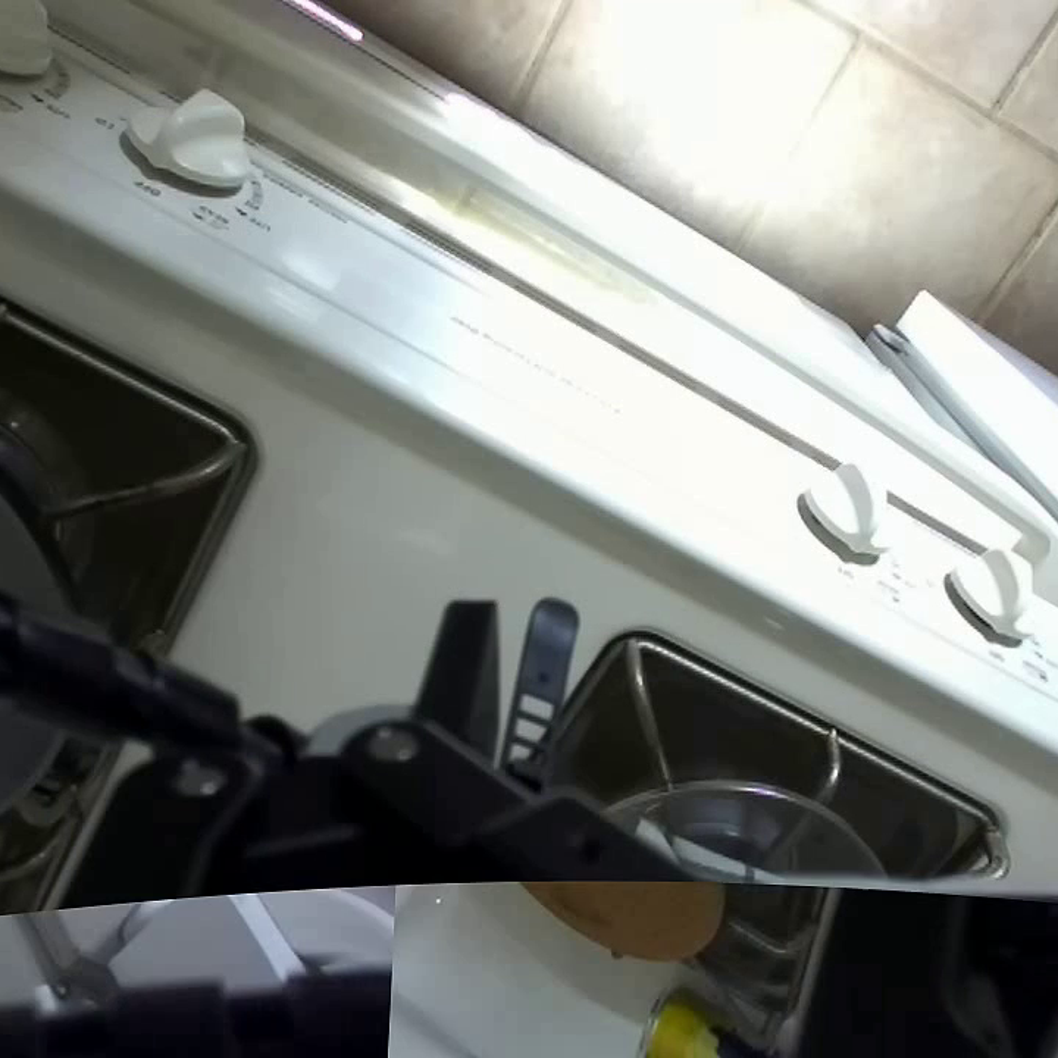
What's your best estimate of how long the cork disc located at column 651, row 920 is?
0.012 m
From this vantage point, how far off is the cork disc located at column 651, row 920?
0.083 m
